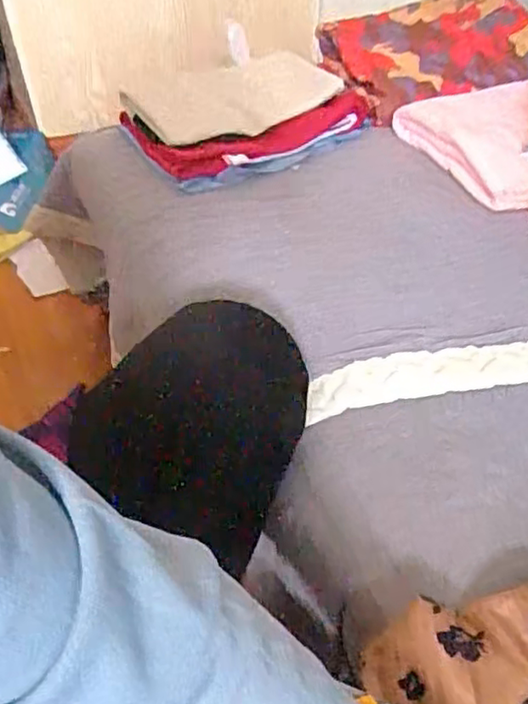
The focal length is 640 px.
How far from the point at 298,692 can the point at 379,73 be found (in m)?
0.904

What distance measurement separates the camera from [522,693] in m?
0.339

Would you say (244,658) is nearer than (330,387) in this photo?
Yes

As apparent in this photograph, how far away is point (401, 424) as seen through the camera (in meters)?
0.519

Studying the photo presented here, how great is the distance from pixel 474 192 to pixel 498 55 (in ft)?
1.047

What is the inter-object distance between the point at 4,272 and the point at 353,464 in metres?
1.137

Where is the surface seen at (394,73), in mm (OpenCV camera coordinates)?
(184, -383, 917)

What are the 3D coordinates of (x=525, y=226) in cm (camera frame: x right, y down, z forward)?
(29.5, -14.0, 71.6)

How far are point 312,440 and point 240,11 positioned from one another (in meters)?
1.190

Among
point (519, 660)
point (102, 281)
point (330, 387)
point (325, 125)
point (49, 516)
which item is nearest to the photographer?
point (49, 516)

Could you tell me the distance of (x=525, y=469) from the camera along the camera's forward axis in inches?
18.82

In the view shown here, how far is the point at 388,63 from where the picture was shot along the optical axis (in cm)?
95.4

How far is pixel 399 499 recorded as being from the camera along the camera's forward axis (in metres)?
0.480

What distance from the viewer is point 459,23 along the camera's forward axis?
3.197 ft

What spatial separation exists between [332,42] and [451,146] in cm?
32.6

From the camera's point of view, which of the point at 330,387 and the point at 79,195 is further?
the point at 79,195

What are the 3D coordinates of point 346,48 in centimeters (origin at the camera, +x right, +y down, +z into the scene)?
(12.3, -44.0, 97.7)

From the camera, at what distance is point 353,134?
2.822 ft

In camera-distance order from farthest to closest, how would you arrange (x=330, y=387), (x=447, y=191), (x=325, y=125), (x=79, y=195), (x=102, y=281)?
1. (x=102, y=281)
2. (x=79, y=195)
3. (x=325, y=125)
4. (x=447, y=191)
5. (x=330, y=387)

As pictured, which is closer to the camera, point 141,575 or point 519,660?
point 141,575

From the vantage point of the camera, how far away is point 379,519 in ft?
1.567

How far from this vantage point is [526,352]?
0.577m

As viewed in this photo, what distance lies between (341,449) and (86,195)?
67.8 centimetres
